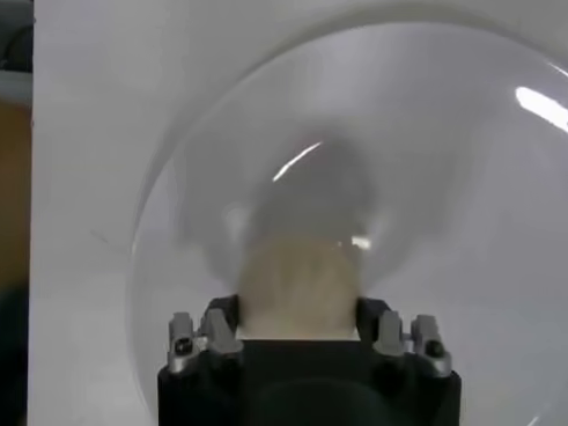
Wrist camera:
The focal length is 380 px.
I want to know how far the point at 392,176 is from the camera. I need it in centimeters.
23.1
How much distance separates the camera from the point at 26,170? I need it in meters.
0.975
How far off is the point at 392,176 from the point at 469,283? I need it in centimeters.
8.4
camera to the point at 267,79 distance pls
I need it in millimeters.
204
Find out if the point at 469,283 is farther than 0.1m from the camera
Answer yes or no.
yes
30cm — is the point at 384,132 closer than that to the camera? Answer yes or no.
yes
